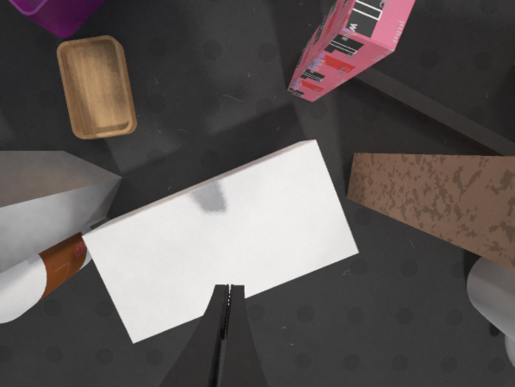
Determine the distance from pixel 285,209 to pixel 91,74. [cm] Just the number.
18

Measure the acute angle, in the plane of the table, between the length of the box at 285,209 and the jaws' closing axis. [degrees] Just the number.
22

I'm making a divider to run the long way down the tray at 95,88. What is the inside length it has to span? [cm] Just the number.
7

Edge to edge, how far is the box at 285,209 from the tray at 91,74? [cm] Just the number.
6

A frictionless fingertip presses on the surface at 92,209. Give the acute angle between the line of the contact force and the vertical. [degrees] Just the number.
90

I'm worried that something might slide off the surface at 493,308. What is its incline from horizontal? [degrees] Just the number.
85

